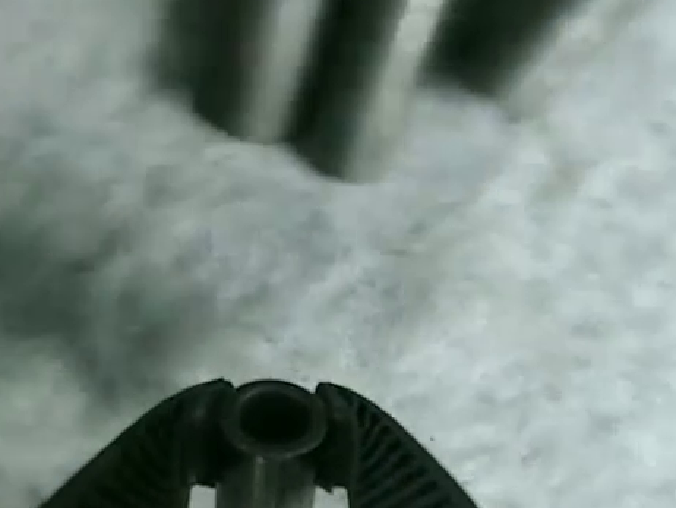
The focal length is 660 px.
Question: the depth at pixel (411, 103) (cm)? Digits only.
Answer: 11

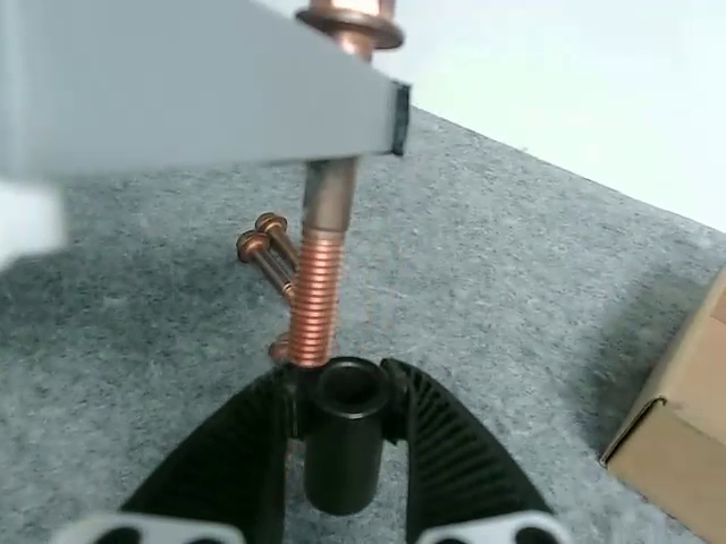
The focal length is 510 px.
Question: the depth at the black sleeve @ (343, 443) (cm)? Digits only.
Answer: 11

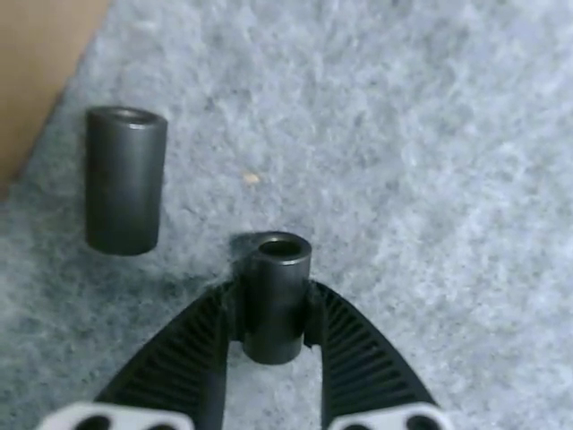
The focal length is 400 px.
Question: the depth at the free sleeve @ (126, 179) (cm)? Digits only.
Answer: 11

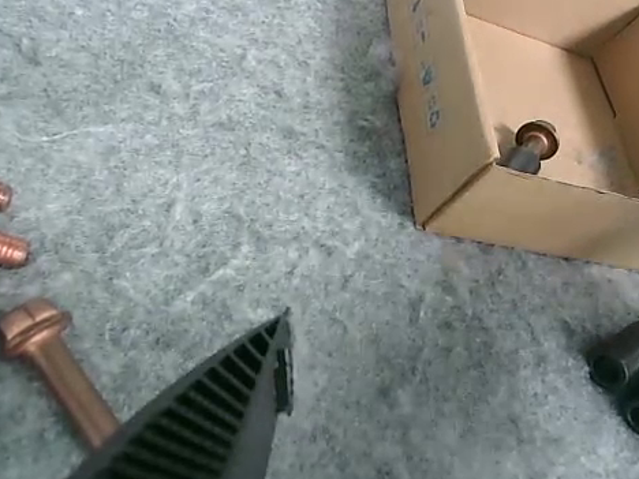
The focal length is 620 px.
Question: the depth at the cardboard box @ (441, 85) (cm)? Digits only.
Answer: 25

